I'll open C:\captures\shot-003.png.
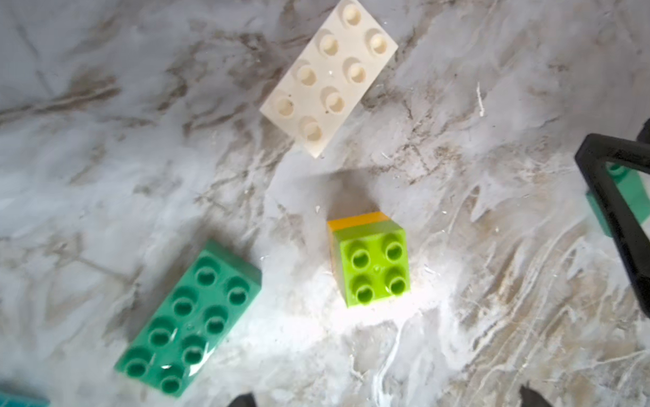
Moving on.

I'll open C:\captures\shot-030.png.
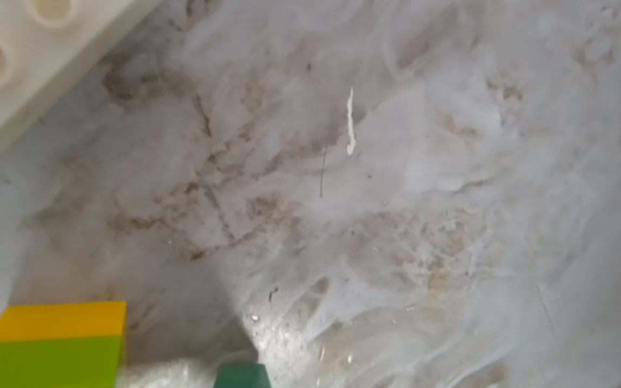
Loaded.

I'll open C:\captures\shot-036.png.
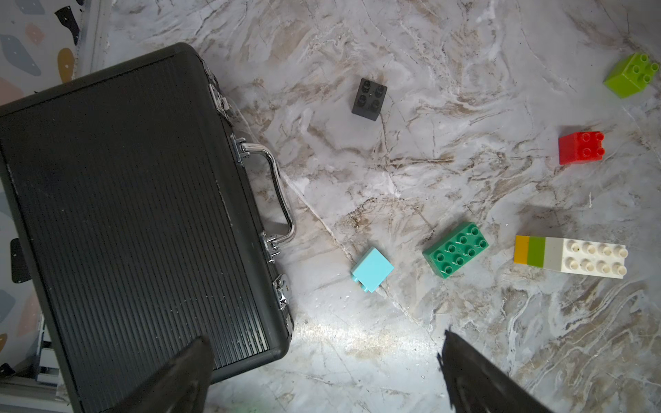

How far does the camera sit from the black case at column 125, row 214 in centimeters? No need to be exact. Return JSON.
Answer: {"result_cm": 21}
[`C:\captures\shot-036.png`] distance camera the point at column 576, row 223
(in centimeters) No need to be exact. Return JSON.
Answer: {"result_cm": 29}
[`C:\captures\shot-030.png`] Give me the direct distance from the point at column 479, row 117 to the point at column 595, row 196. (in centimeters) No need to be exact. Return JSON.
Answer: {"result_cm": 7}
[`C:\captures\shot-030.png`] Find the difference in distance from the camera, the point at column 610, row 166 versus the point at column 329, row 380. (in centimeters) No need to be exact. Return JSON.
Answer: {"result_cm": 4}
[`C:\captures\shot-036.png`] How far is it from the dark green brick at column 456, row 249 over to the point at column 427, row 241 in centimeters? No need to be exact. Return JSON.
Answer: {"result_cm": 3}
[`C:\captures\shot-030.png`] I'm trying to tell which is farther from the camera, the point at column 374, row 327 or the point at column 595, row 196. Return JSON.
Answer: {"result": "point at column 595, row 196"}
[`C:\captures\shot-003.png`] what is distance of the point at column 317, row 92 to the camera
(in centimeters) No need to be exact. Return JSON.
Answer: {"result_cm": 17}
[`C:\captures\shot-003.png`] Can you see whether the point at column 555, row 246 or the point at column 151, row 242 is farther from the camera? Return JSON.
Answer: {"result": "point at column 555, row 246"}
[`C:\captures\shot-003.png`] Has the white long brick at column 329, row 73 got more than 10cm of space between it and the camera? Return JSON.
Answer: {"result": true}
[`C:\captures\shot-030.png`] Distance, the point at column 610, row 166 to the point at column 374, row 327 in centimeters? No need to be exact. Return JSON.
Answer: {"result_cm": 11}
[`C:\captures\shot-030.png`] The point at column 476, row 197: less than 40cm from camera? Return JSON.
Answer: {"result": true}
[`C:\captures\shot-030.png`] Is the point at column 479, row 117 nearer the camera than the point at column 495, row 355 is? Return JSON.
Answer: {"result": true}
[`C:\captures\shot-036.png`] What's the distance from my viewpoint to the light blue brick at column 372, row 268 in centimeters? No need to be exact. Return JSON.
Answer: {"result_cm": 27}
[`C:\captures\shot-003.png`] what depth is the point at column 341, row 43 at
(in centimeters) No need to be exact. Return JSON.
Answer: {"result_cm": 16}
